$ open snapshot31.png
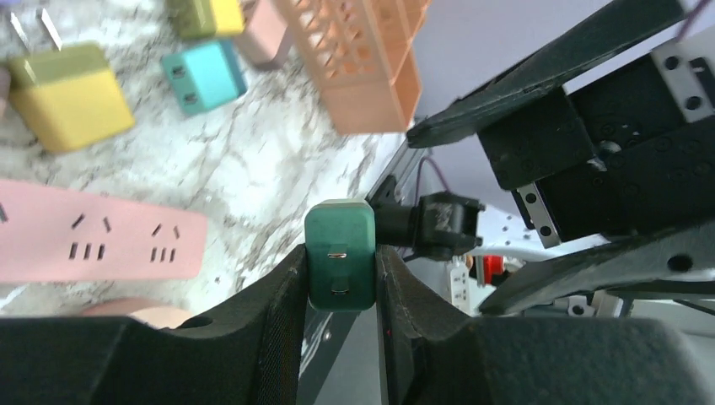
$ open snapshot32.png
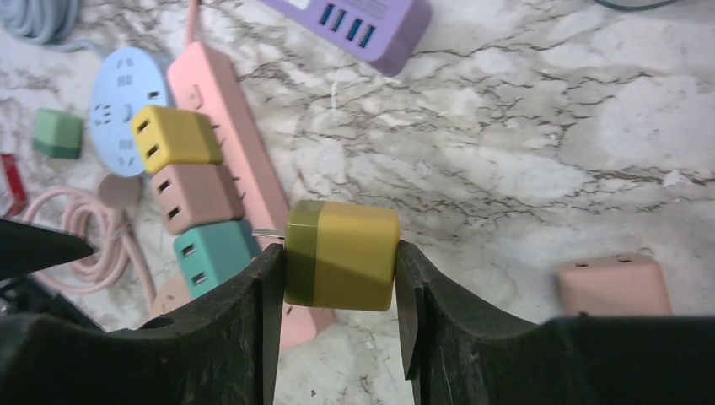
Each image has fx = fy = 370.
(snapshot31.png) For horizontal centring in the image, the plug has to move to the right.
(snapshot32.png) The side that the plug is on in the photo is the left.
